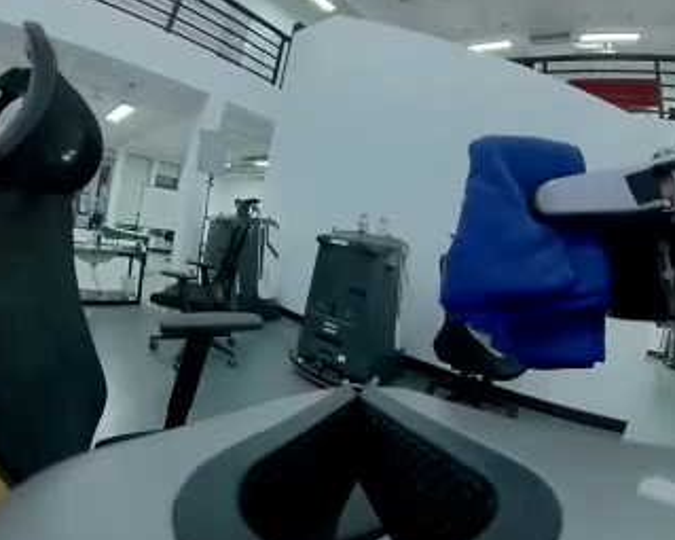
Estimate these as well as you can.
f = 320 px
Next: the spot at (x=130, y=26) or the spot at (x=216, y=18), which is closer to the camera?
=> spot at (x=130, y=26)
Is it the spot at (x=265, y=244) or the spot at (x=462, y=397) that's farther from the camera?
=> spot at (x=265, y=244)
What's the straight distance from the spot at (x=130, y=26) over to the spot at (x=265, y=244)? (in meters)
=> 2.58
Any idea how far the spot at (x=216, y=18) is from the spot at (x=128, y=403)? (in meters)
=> 4.02
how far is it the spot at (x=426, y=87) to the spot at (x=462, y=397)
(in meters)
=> 2.49
